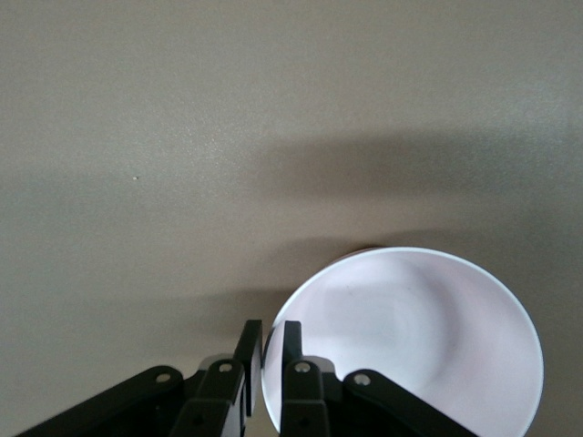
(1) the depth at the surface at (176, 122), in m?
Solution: ~0.181 m
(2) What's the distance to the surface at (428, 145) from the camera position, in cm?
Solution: ~17.6 cm
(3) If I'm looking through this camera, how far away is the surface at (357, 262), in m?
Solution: ~0.181 m
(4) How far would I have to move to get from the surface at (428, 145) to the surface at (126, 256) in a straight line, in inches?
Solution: ~6.7 in
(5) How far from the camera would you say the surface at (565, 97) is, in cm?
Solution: ~16.9 cm
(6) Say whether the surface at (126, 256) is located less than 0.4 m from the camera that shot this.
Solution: yep
